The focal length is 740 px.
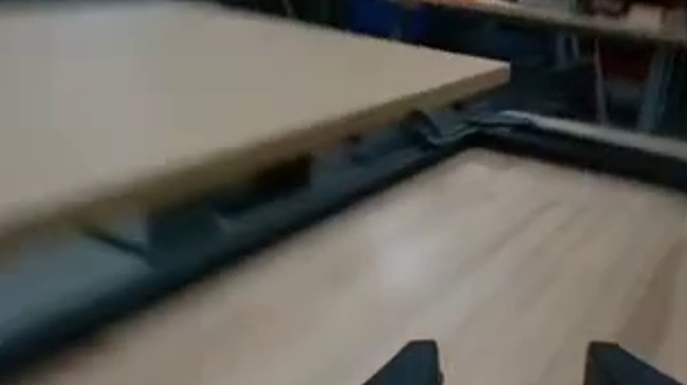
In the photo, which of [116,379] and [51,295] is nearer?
[116,379]

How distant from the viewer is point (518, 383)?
0.39 meters

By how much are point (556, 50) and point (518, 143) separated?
10.325ft

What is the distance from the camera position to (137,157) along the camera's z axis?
62.0 centimetres

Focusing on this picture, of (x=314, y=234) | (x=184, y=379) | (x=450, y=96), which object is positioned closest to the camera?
(x=184, y=379)

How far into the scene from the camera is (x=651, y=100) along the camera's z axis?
322.7 cm

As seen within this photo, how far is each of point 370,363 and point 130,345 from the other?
0.446ft

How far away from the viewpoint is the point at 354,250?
0.56 metres

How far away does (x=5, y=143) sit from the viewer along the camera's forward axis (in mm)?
644

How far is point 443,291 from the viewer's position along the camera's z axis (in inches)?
19.41

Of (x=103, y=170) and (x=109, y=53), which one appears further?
(x=109, y=53)

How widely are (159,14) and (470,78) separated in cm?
59.8

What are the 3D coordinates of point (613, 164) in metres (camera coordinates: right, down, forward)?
(0.282, -0.031, 0.741)

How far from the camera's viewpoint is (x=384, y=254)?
54.7 cm

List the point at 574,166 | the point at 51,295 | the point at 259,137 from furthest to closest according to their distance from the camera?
the point at 574,166
the point at 259,137
the point at 51,295

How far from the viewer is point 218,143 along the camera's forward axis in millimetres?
660

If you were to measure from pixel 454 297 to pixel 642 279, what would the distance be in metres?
0.15

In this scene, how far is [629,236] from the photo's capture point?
1.936 feet

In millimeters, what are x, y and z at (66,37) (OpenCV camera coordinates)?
(-365, -206, 1079)

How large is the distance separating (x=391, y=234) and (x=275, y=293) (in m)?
0.13

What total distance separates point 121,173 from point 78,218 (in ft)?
0.19

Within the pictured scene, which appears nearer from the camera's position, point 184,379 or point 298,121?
point 184,379

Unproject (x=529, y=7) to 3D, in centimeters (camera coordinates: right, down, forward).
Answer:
(77.4, -76.5, 302.8)
